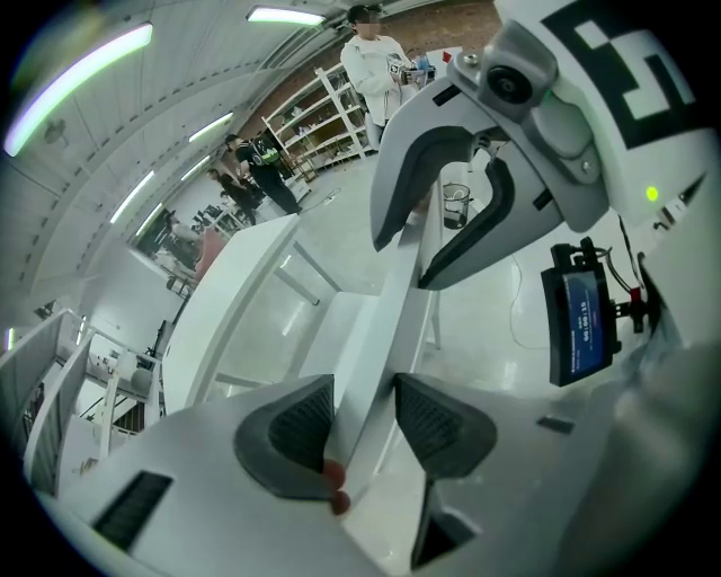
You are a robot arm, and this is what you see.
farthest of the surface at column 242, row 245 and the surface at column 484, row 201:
The surface at column 484, row 201.
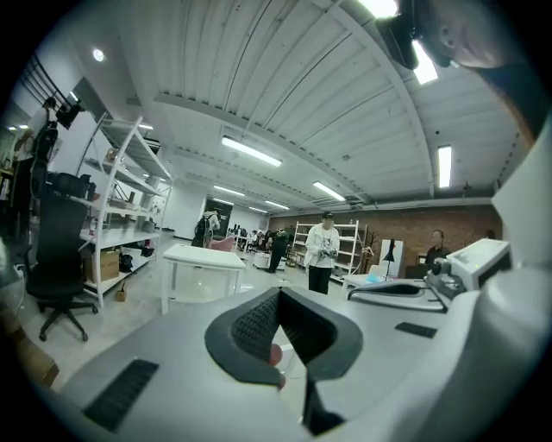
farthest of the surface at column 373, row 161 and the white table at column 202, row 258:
The surface at column 373, row 161.
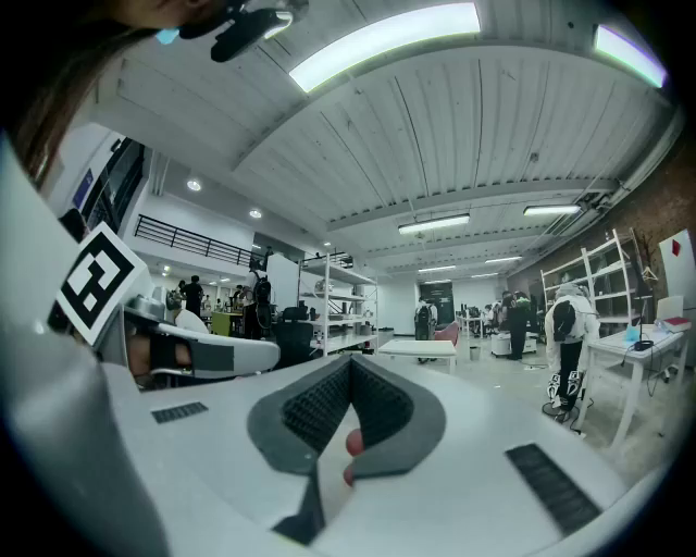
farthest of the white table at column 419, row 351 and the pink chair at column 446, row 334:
The pink chair.
